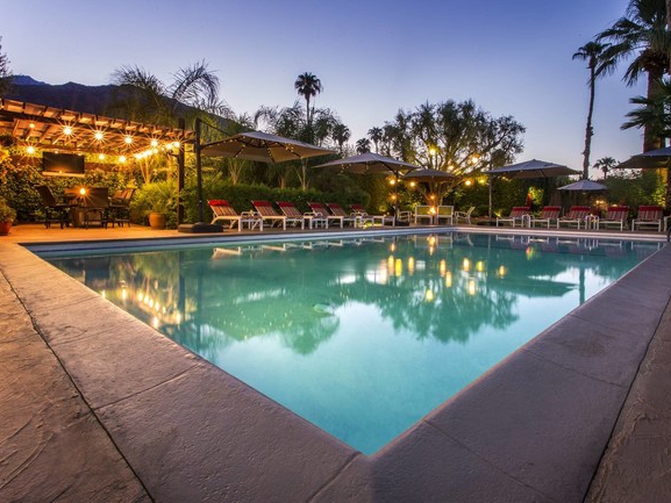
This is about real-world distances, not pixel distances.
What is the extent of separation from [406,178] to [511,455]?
16325 mm

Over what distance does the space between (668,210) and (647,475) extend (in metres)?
16.2

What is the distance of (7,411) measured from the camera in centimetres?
134

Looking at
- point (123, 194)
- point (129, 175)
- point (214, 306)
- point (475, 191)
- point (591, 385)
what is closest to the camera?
point (591, 385)

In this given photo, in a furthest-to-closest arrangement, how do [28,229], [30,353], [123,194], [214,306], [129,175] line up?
1. [129,175]
2. [123,194]
3. [28,229]
4. [214,306]
5. [30,353]

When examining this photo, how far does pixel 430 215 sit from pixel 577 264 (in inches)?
385

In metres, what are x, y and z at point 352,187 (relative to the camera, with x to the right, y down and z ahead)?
(0.84, -3.03, 18.19)

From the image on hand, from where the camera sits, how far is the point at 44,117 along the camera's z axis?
8.79 meters

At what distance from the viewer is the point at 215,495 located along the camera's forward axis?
96 centimetres

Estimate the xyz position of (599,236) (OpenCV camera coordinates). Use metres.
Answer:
(8.13, -0.47, 11.64)

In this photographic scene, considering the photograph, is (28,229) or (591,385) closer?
(591,385)

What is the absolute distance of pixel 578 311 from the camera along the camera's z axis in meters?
2.62

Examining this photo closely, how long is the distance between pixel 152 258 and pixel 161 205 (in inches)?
204

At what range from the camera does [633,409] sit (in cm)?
136

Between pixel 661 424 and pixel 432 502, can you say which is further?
pixel 661 424

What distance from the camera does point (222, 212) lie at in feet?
37.4

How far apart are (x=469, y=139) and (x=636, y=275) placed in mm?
21650

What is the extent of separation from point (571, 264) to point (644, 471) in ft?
22.9

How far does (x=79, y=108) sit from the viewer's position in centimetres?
5772

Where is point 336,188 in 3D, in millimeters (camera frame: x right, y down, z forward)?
(66, -2937, 17972)

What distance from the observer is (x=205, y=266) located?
639cm

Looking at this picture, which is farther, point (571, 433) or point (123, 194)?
point (123, 194)

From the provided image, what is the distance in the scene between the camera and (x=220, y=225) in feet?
35.1
